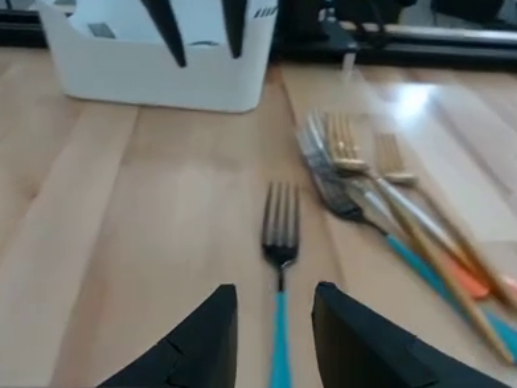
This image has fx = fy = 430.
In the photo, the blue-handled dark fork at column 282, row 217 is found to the right of the gripper.
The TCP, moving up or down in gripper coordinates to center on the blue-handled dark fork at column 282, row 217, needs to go 3.4 centimeters down.
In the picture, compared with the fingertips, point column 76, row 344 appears lower.
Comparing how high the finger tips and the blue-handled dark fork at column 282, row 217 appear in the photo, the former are lower.
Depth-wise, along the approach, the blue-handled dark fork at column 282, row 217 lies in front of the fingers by 16.0 centimeters.
